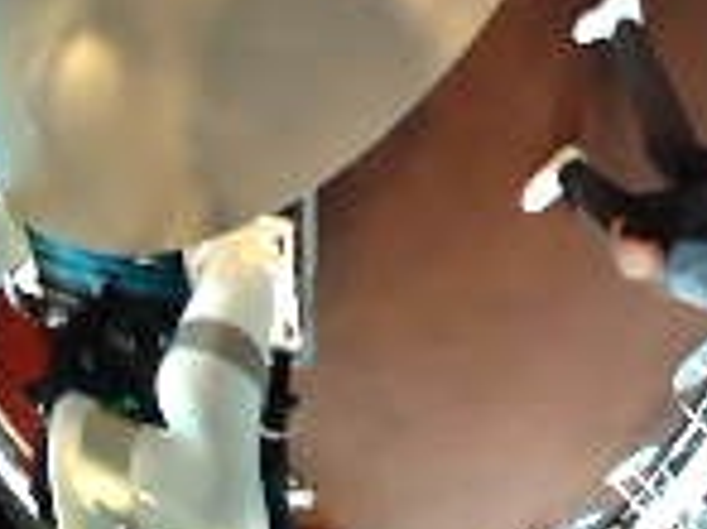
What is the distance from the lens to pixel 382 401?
1.70 metres

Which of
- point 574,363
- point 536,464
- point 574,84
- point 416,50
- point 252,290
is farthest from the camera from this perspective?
point 536,464

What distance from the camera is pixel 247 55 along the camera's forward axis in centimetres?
27.8

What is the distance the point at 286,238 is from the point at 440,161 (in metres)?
0.77

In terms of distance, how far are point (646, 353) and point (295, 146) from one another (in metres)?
2.33

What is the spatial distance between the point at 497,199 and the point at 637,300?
3.455 feet

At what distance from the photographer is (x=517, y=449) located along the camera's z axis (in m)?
2.09

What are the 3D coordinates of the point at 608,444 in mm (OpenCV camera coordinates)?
(1702, 1564, 2323)

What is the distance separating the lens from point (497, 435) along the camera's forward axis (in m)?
1.96

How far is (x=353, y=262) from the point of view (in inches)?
50.62

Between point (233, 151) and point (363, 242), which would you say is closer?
point (233, 151)

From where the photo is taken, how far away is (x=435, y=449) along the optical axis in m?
1.97

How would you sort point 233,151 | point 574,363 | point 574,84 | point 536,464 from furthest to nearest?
point 536,464, point 574,363, point 574,84, point 233,151

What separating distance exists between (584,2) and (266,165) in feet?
3.67

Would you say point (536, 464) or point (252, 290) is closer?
point (252, 290)

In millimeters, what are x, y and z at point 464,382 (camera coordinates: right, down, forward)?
(455, 554, 1665)

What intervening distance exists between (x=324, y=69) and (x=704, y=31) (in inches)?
61.47

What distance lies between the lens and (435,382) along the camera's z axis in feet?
5.41

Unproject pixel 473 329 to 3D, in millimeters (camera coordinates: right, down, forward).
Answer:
(464, 280, 1485)

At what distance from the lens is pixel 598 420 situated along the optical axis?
207.3 centimetres

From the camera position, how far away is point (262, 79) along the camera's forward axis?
0.29 meters

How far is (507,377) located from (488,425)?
0.39m

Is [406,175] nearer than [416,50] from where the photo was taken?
No
